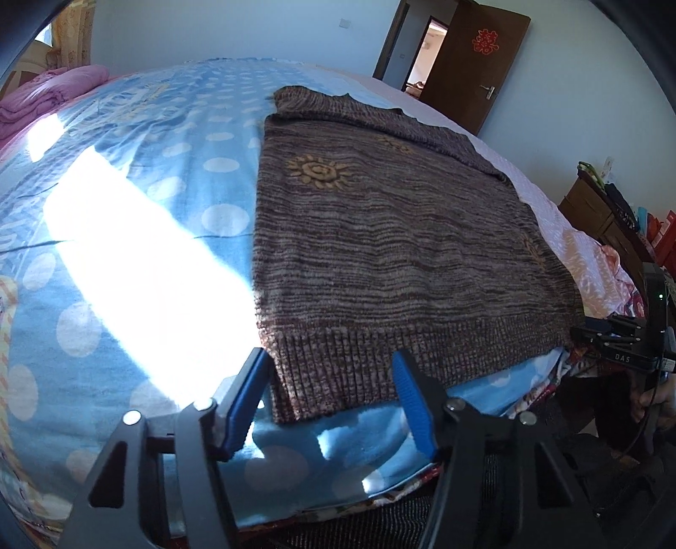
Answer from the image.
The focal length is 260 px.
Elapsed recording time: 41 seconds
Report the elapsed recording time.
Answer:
The elapsed recording time is 41 seconds.
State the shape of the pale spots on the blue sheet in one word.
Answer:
Round
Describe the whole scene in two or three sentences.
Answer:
A brown knitted garment lies spread out on a bed with a blue polka-dot sheet, partly lit by bright sunlight. Black gripper jaws with blue pads reach in from the bottom of the view. A brown door stands open in the background, and a wooden cabinet with items on top is at the right.
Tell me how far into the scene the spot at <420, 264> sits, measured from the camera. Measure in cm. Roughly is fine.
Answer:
17 centimeters.
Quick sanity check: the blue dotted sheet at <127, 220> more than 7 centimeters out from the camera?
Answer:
Yes.
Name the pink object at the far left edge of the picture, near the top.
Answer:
It is a folded or bunched-up pink quilt or blanket.
